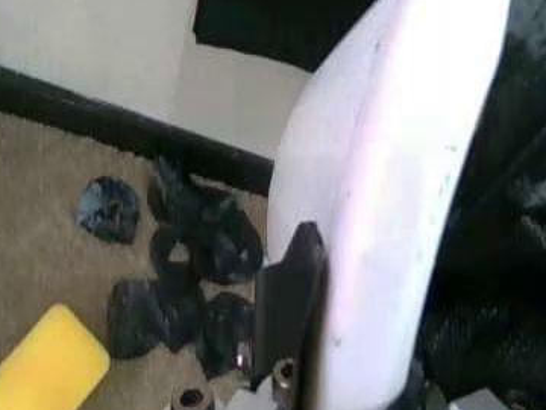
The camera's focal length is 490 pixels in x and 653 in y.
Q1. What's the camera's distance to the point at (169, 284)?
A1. 52 centimeters.

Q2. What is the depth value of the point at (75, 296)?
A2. 48 centimeters.

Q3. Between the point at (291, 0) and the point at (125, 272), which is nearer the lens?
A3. The point at (291, 0).

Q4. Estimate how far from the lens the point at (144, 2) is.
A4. 40 centimeters.

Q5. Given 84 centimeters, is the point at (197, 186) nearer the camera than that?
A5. Yes.

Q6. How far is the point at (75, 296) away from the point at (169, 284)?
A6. 9 centimeters.

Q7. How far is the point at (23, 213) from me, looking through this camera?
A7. 48 centimeters.

